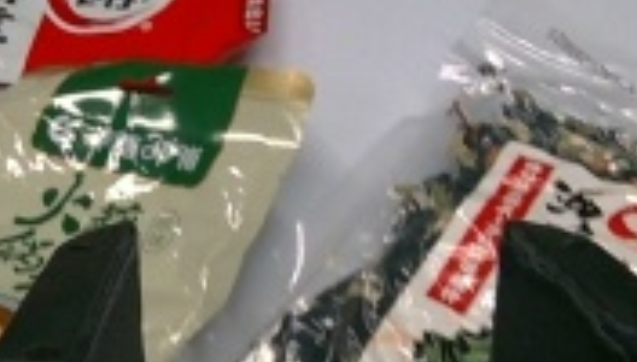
the point at (468,186) z-depth	274 millimetres
the point at (222,92) depth from viewpoint	276 millimetres
camera range to the point at (153,276)	242 millimetres
front-most of the point at (566,95), the point at (19,190)	the point at (19,190)
range to the point at (211,150)	266 millimetres
lens-to-point at (142,179) distance	267 millimetres
the point at (142,179) distance from the point at (222,92)	41 millimetres
